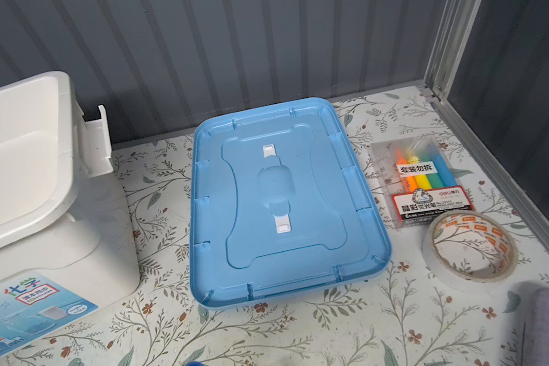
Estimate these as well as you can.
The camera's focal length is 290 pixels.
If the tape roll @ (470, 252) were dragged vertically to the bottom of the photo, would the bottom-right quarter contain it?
yes

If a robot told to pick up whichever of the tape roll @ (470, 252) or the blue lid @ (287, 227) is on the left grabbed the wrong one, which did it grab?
the tape roll

